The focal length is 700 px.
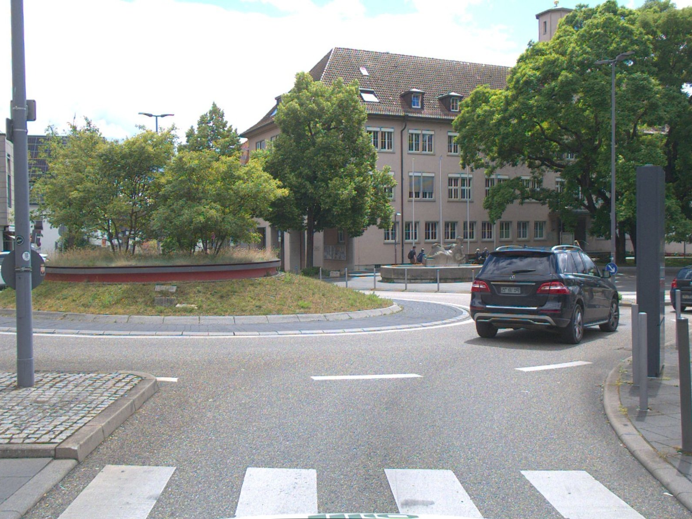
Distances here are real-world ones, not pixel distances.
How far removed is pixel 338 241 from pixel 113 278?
131ft

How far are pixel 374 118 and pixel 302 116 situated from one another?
522 inches

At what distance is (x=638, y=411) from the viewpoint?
7005 mm

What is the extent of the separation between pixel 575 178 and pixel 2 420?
42.7 meters

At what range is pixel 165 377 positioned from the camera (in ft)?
28.0

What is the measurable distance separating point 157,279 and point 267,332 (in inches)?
183

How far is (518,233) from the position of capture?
61305 millimetres

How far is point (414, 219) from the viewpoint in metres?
51.8

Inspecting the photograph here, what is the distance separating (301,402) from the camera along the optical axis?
7.31 metres

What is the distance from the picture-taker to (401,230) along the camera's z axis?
55.9 metres

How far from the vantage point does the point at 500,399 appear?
7756 mm

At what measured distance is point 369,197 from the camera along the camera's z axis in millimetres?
42324

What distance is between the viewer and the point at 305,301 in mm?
17839

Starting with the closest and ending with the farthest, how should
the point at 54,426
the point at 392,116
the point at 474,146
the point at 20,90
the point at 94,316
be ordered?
the point at 54,426
the point at 20,90
the point at 94,316
the point at 474,146
the point at 392,116

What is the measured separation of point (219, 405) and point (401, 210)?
4941 centimetres

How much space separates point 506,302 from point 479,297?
0.53 metres

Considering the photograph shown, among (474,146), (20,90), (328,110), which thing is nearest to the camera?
(20,90)

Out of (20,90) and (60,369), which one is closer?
(20,90)

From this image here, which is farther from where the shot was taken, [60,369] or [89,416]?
[60,369]

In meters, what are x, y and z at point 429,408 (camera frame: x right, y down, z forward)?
(0.85, 1.46, 7.22)

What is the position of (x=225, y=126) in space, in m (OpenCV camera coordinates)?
(-11.33, -11.95, 65.55)

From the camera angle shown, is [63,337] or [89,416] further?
[63,337]

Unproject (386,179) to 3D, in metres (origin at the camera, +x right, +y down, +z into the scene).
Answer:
(2.65, -5.07, 46.65)
